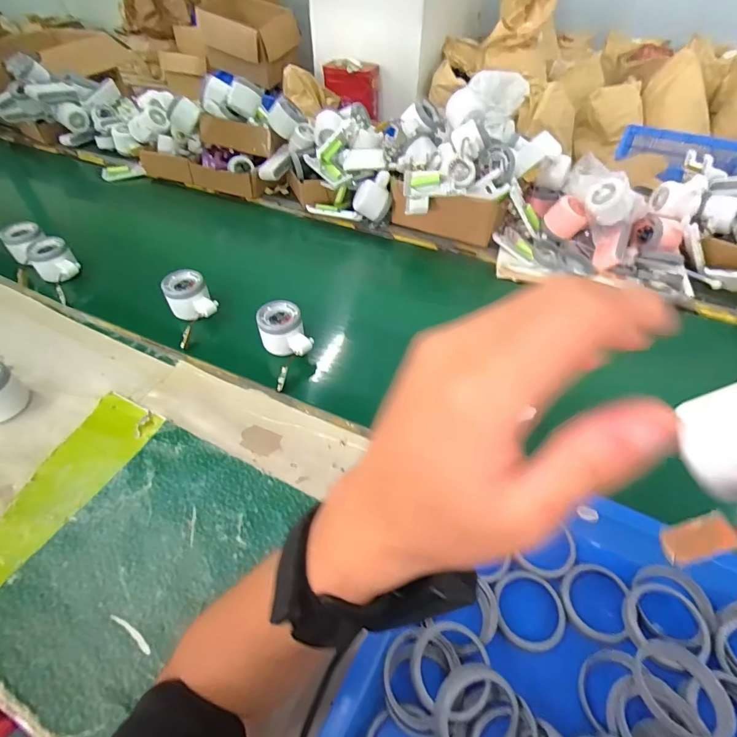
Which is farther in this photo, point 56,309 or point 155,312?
point 155,312

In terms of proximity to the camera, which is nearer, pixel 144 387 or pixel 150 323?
pixel 144 387

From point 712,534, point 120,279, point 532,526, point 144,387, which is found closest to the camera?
point 532,526

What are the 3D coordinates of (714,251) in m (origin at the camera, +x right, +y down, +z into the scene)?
(0.550, -0.186, 0.670)

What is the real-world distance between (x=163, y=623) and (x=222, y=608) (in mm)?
148

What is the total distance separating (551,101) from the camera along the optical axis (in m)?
2.160

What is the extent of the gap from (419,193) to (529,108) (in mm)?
1997

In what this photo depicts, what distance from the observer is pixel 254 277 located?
1.293 m

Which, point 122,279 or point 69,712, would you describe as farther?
point 122,279

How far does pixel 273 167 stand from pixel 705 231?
2.510 feet

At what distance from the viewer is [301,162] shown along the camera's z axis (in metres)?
0.804

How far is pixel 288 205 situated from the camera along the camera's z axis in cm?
85.7

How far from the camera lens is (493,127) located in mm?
2291

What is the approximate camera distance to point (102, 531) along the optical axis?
0.411m

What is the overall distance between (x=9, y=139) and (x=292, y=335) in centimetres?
102.2

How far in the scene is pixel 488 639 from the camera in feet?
1.074

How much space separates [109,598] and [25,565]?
0.296 ft

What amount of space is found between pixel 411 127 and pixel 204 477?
67.7 centimetres

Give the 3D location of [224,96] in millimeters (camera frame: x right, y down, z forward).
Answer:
(-287, -542, 840)

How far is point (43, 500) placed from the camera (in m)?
0.428

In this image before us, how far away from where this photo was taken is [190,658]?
10.08 inches

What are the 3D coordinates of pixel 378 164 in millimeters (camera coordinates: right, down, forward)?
(19, -376, 778)

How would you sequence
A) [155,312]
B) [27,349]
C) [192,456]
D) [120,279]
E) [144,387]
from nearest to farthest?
[192,456], [144,387], [27,349], [120,279], [155,312]
